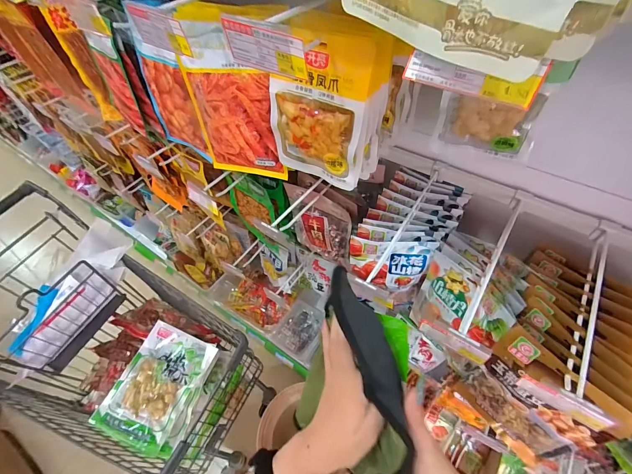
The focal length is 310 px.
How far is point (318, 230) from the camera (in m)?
0.713
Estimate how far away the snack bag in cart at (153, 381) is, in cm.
76.3
